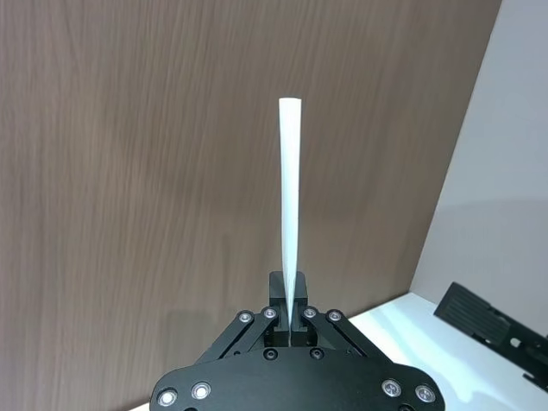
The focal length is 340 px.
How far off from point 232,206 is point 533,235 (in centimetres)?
52.0

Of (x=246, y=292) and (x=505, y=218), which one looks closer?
(x=246, y=292)

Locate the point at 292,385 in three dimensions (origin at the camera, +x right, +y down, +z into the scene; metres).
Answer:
(0.006, 0.057, 0.106)

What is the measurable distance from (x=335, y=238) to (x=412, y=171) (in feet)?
0.632

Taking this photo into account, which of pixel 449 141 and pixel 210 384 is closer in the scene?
pixel 210 384

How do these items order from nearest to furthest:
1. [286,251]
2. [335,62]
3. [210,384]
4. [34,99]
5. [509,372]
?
[210,384]
[286,251]
[34,99]
[335,62]
[509,372]

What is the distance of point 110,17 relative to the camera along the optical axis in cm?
21.5

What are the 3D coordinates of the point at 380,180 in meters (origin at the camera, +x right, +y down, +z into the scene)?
(0.155, -0.037, 0.496)

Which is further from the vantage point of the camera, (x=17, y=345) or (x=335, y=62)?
(x=335, y=62)

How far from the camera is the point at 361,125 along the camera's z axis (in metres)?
0.424

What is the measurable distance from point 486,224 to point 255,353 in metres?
0.620

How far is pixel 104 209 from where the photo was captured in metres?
0.251

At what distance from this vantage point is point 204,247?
0.325 m

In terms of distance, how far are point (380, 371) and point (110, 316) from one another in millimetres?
246

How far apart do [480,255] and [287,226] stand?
0.597 m

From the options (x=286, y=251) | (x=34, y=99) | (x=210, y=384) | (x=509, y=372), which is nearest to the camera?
(x=210, y=384)

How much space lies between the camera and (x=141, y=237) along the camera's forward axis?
0.278 metres

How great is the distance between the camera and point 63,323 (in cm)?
25.7

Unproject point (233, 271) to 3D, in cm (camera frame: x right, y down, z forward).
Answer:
(-4.3, 7.0, 36.1)

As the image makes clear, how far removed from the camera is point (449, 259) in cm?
65.6

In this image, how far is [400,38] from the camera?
0.417 meters

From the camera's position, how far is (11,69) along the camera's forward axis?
7.53 inches

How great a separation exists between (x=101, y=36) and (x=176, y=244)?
0.169 meters
